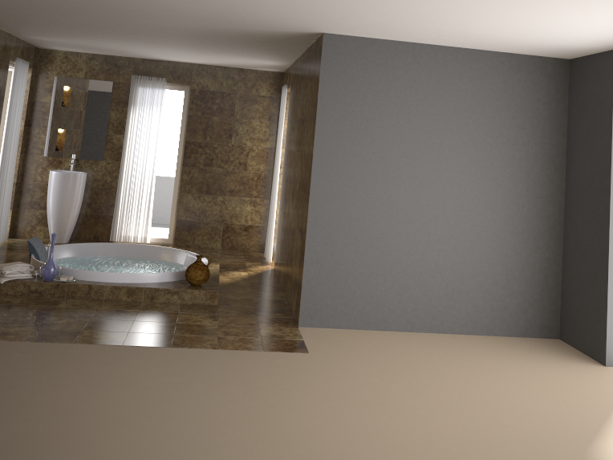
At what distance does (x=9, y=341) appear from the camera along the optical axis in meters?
5.19

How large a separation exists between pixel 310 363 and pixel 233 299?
1.91 metres

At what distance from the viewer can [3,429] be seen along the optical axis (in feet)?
12.6

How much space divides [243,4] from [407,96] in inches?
72.7

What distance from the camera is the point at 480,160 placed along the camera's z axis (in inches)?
245

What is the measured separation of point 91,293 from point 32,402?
244 cm

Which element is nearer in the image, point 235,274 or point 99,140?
point 235,274

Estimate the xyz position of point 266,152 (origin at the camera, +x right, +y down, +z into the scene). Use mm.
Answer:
(-557, -1070, 9770)

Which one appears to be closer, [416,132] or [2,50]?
[416,132]

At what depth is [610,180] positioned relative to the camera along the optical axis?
561 centimetres

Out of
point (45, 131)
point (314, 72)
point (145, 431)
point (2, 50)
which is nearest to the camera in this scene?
point (145, 431)

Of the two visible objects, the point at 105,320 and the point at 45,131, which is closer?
the point at 105,320

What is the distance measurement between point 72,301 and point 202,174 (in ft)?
11.8

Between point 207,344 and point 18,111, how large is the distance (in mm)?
4783

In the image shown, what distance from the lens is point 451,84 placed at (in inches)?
240

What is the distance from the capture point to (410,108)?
6.08m

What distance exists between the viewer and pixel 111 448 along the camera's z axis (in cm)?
371

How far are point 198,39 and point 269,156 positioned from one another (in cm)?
296

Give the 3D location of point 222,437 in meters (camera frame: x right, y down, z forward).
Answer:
(-0.42, 1.02, 3.93)

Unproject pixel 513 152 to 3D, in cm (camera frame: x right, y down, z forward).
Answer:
(187, -68, 624)

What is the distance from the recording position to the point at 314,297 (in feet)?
20.3

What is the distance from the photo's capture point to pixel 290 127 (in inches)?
322

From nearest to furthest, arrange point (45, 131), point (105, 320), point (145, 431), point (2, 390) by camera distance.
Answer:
point (145, 431)
point (2, 390)
point (105, 320)
point (45, 131)
